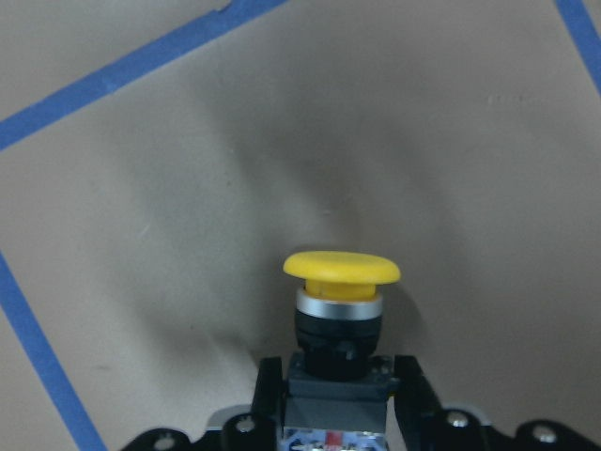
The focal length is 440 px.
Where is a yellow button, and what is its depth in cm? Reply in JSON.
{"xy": [339, 276], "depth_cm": 13.0}
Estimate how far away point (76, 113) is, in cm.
16.5
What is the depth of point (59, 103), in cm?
16.5
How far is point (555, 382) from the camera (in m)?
0.17
